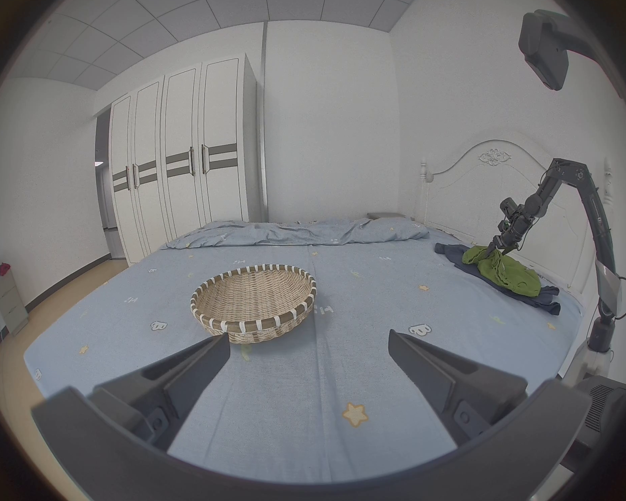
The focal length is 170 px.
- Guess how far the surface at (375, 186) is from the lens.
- 1867mm
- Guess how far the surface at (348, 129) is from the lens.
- 1637mm
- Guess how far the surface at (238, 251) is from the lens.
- 815mm
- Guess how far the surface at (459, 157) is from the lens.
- 906mm
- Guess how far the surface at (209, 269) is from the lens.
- 617mm
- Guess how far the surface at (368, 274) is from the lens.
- 578mm
